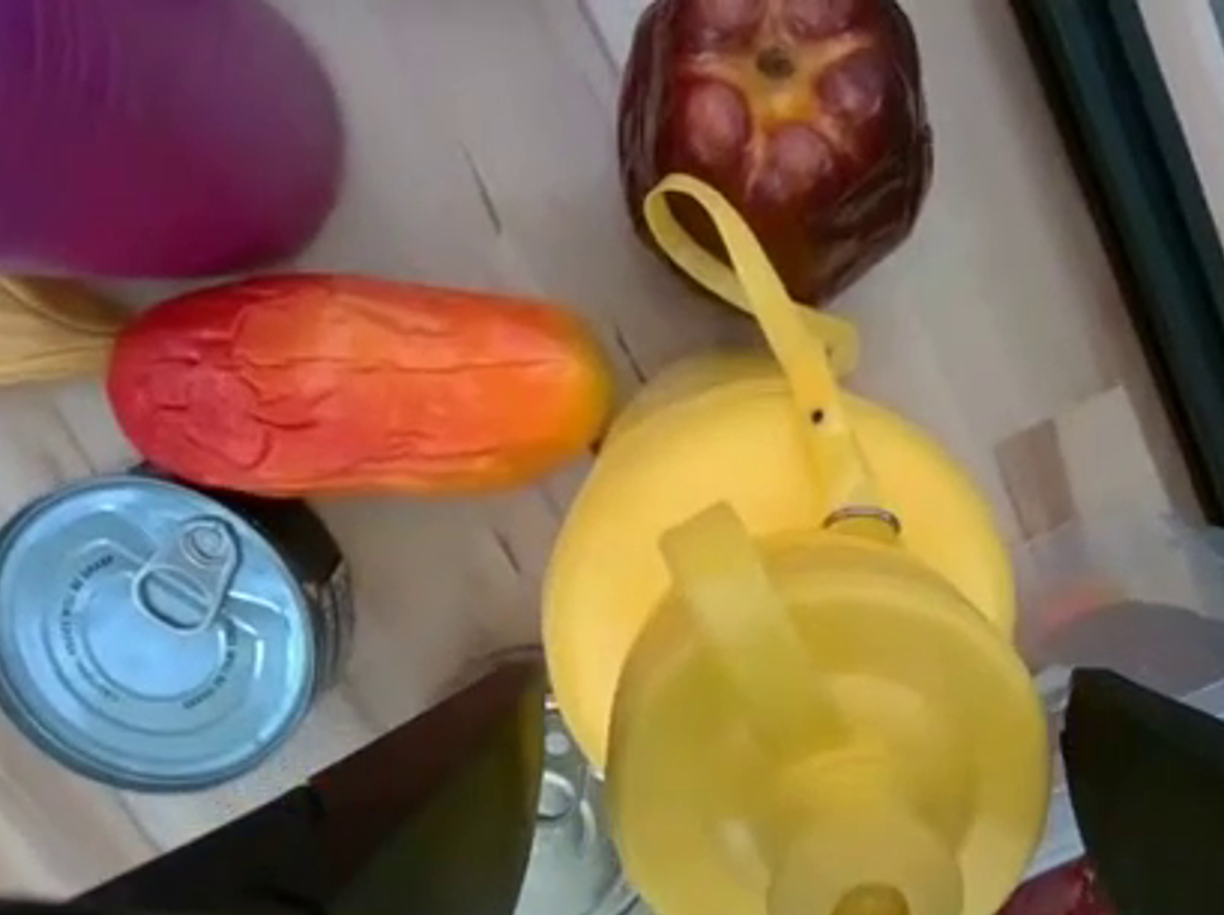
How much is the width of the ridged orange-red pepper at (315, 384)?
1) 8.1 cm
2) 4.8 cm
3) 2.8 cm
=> 2
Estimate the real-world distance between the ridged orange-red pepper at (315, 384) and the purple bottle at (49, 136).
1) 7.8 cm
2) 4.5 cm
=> 1
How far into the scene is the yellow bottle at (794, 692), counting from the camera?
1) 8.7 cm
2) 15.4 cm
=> 1
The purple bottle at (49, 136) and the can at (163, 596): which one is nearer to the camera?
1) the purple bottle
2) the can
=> 1
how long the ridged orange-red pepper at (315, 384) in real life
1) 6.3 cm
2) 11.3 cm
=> 2
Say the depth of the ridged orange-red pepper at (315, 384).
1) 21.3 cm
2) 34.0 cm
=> 1
